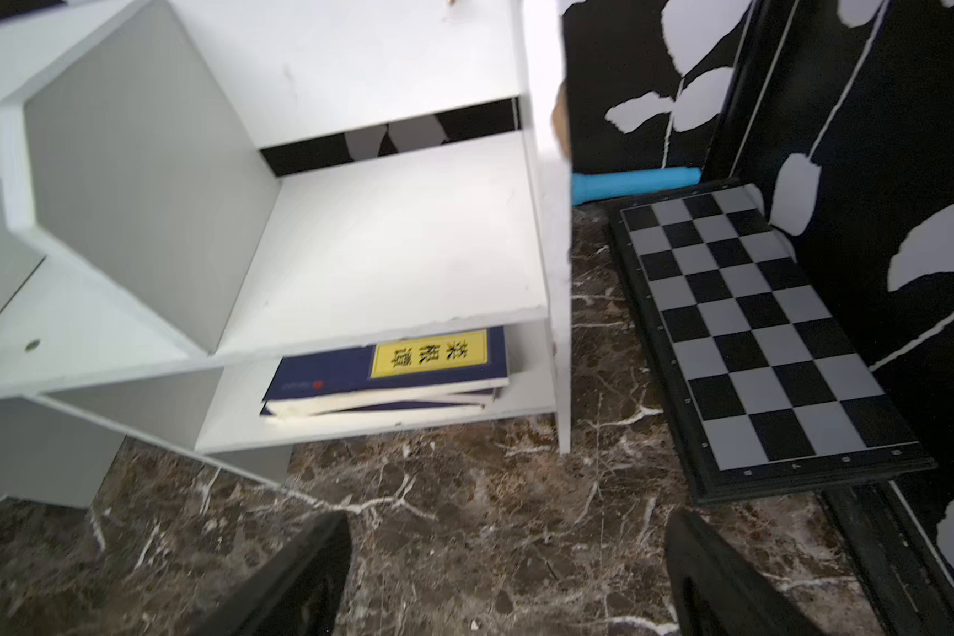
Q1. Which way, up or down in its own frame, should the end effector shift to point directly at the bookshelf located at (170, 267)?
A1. In the gripper's frame, pointing straight at the bookshelf located at (170, 267) requires the gripper to move up.

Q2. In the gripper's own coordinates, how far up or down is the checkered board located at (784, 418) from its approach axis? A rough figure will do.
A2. In the gripper frame, the vertical correction needed to align with the checkered board located at (784, 418) is 5 in down.

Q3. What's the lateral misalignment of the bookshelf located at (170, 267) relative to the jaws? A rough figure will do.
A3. 7 in to the left to line up with the bookshelf located at (170, 267).

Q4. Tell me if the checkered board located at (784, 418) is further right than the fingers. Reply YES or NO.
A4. YES

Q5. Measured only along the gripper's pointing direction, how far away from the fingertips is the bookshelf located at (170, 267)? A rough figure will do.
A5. 4 in in the pointing direction.

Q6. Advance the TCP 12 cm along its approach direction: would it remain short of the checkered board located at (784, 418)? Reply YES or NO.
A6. YES

